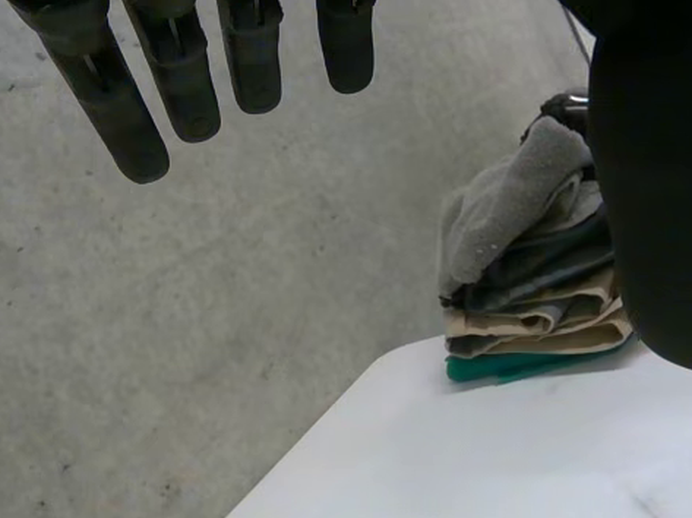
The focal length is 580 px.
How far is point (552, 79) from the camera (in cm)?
209.1
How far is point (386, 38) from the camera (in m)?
1.31
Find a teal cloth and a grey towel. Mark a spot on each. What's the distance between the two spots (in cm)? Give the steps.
Teal cloth: pixel (512, 368), depth ≈ 63.9 cm
Grey towel: pixel (509, 195), depth ≈ 53.5 cm
Gap across the image ≈ 17.7 cm
Depth gap = 63.9 - 53.5 = 10.4 cm
Total distance = sqrt(gap across the image^2 + depth gap^2) = sqrt(17.7^2 + 10.4^2) = 20.5 cm
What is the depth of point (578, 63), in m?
2.41
